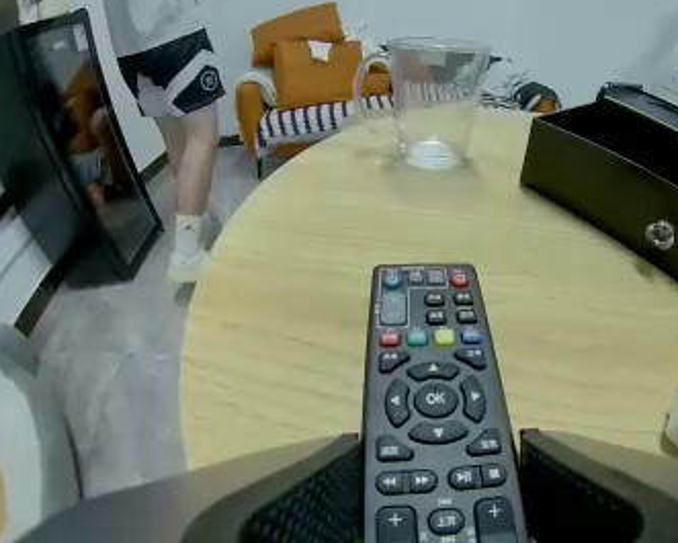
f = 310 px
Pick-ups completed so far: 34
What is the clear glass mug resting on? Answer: The clear glass mug is on the light wooden table.
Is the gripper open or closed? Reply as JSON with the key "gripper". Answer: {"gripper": "open"}
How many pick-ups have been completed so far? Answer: So far, 34 pick-ups have been completed.
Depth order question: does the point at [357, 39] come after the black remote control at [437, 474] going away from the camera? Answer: Yes
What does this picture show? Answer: A gripper is at a remote control over a light wooden table with a clear glass mug and a dark box on it, while a person in shorts stands in the room behind.
